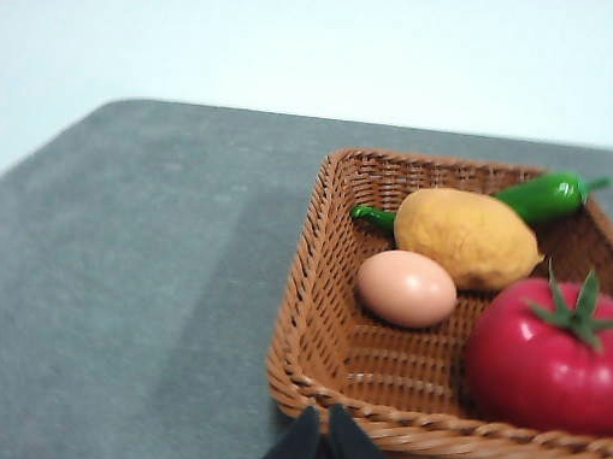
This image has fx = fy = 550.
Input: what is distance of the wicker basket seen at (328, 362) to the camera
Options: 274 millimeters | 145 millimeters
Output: 274 millimeters
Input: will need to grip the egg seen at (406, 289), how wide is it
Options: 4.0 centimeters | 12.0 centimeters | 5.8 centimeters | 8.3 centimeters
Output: 5.8 centimeters
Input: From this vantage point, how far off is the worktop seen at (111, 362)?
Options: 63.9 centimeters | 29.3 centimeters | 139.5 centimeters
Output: 29.3 centimeters
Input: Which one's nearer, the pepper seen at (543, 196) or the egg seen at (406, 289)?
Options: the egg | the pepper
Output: the egg
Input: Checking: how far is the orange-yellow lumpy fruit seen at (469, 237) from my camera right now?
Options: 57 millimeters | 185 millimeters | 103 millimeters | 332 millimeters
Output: 332 millimeters
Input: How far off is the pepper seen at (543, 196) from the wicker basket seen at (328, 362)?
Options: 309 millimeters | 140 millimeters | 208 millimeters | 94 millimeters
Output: 208 millimeters
